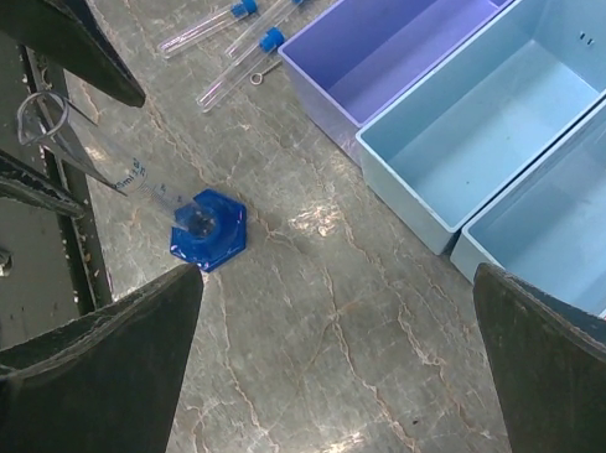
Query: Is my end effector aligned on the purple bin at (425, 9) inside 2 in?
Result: No
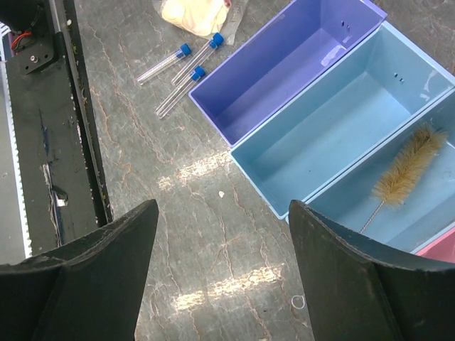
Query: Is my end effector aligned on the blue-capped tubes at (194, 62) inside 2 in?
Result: No
